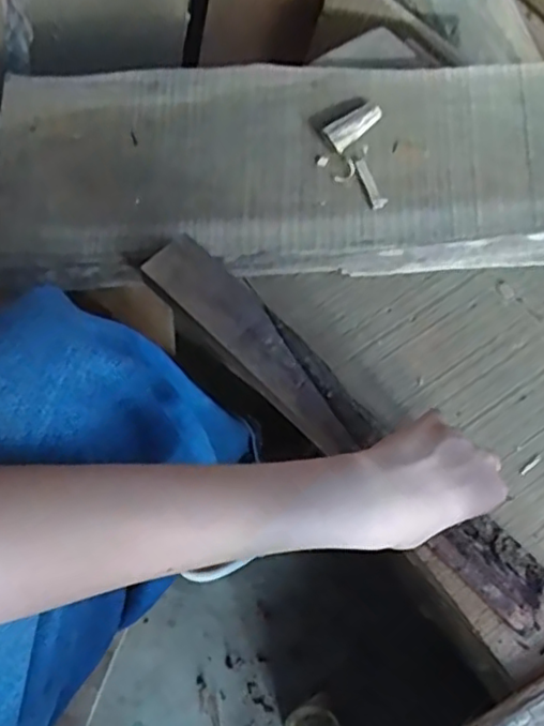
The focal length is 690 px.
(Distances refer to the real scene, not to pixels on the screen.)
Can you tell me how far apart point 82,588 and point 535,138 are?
48.7cm

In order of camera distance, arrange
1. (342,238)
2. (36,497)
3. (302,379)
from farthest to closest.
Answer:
1. (342,238)
2. (302,379)
3. (36,497)

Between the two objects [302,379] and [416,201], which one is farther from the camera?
[416,201]

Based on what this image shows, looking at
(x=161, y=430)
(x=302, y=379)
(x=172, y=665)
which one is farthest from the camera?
(x=172, y=665)

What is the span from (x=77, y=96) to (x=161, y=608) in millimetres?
525

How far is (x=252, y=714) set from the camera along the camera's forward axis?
0.719 m

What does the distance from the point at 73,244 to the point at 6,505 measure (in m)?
0.307

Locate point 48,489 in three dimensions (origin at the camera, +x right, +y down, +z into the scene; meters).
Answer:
(-0.096, 0.054, 0.288)

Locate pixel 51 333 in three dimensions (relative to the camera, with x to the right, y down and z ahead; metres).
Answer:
(-0.105, -0.014, 0.330)

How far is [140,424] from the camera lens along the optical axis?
0.364 meters

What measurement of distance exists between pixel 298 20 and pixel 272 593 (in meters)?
0.652

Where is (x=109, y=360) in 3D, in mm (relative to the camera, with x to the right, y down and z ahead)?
(-81, -1, 344)

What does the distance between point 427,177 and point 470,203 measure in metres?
0.039

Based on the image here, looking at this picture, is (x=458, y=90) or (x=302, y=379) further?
(x=458, y=90)

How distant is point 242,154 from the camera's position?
22.45 inches

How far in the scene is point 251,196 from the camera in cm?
55.5

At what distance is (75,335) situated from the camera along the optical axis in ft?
1.107

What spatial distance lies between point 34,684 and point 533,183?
1.623 feet

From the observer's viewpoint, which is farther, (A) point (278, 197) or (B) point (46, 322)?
(A) point (278, 197)

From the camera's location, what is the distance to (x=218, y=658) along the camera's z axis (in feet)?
2.427

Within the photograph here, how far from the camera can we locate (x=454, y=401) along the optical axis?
515 mm

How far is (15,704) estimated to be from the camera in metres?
0.322

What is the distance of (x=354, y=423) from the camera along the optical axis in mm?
481
